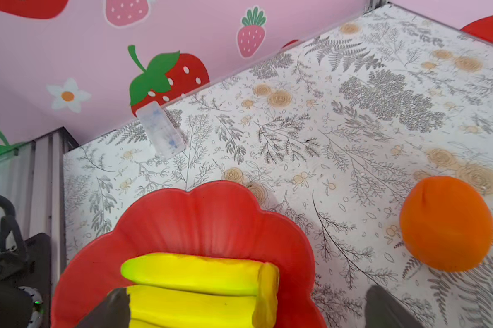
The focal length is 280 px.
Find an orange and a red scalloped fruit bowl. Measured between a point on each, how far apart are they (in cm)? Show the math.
Orange: pixel (446, 223), depth ≈ 23.7 cm
Red scalloped fruit bowl: pixel (212, 221), depth ≈ 30.9 cm
Offset across the image ≈ 20.8 cm
Depth offset = 30.9 - 23.7 = 7.2 cm
Total distance = √(offset across the image² + depth offset²) = √(20.8² + 7.2²) = 22.0 cm
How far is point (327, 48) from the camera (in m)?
0.54
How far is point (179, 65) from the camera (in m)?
0.54
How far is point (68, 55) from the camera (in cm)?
44.9
